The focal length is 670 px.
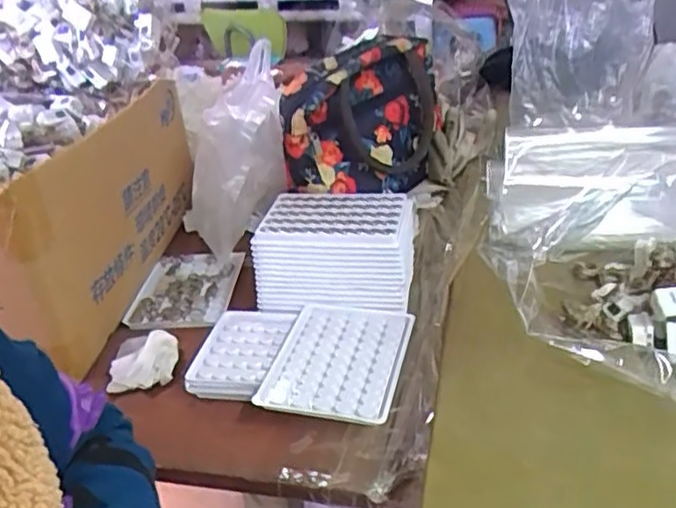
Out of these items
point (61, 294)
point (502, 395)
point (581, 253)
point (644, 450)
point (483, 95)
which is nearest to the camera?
point (644, 450)

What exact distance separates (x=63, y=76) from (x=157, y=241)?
190 mm

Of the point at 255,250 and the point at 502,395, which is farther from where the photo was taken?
the point at 255,250

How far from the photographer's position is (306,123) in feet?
2.12

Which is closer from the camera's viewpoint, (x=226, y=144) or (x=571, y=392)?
(x=571, y=392)

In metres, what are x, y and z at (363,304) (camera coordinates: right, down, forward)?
(0.021, 0.042, 0.559)

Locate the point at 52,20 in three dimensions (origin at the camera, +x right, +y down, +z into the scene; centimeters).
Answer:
(-28.3, -23.1, 66.8)

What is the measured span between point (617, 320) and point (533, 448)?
142mm

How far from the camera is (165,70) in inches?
28.16

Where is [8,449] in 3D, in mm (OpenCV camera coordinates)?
(-110, 65, 225)

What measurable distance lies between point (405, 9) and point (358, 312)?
1517mm

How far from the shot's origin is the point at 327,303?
564 millimetres

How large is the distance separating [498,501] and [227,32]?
7.605ft

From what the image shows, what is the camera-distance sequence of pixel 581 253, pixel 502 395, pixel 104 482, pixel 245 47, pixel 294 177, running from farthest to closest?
pixel 245 47
pixel 294 177
pixel 581 253
pixel 502 395
pixel 104 482

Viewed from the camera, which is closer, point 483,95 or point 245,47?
point 483,95

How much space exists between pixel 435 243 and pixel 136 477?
0.40 metres

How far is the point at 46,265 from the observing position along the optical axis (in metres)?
0.49

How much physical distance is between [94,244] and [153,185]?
14.1 centimetres

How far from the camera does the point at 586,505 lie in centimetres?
34.3

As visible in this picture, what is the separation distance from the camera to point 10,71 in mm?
680

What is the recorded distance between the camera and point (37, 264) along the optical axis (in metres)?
0.48

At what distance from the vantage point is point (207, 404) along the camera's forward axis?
1.664ft

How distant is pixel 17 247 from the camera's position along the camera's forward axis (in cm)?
47.4
